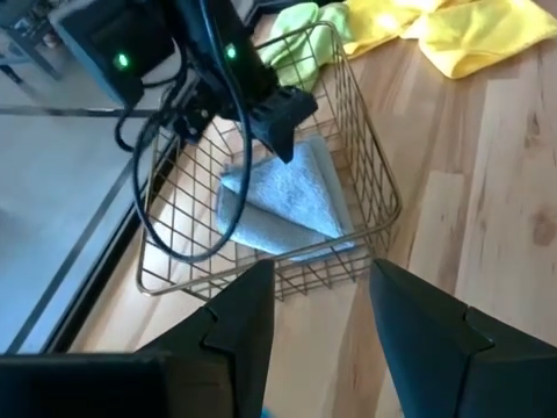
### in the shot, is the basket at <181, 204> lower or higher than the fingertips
Higher.

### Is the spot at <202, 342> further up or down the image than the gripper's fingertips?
Down.

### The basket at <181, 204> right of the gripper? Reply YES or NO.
NO.

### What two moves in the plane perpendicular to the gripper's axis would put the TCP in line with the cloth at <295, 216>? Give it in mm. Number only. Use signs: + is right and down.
(-10, 80)

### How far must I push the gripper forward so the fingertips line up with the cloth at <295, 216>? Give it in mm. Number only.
263

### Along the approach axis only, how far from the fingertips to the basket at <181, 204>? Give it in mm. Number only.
396

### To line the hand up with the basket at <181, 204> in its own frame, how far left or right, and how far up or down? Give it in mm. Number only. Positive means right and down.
(-167, 113)

